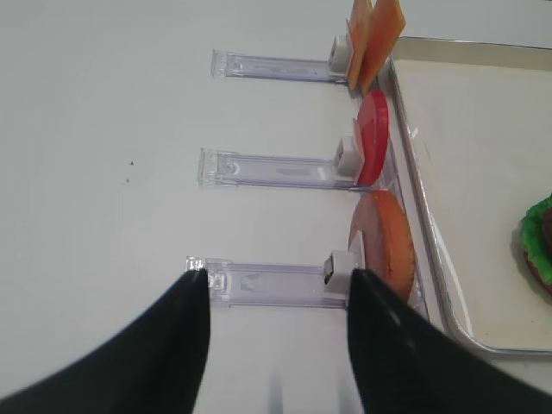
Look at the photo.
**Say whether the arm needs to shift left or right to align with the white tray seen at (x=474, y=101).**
Right.

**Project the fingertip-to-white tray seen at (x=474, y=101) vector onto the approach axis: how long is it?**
14.8 in.

